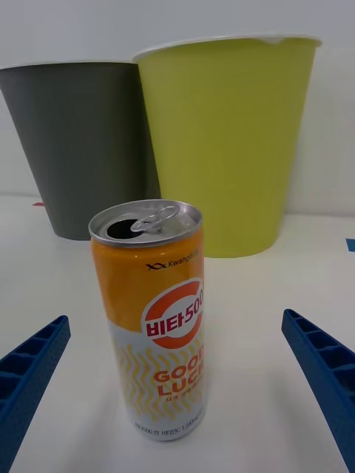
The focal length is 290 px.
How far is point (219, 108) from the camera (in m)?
0.27
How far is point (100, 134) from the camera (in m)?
0.36
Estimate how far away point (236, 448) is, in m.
0.16
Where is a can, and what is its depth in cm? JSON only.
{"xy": [149, 270], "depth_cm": 11.4}
